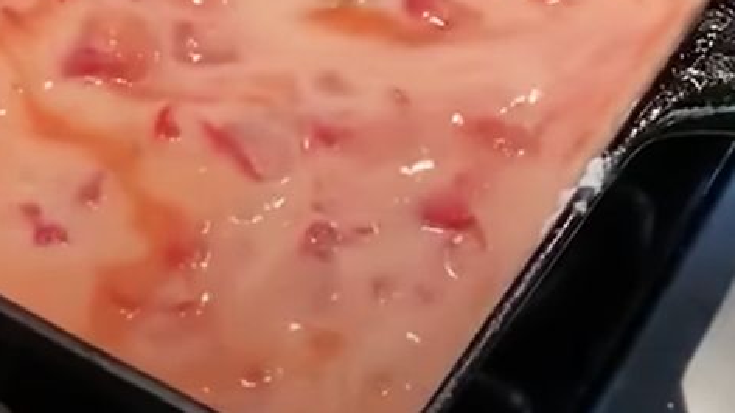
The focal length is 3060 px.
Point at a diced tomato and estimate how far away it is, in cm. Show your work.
Pixel: (112, 48)
Edge pixels: (64, 58), (156, 42)
Size in pixels = sqrt((156 - 64)^2 + (58 - 42)^2) = 93 px
Actual size: about 2.1 cm
Distance from the camera = focal length * actual size / size in pixels = 3060 * 2.1 / 93 = 69.1 cm
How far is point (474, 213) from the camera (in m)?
0.659
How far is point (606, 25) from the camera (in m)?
0.702
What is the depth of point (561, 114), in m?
0.680
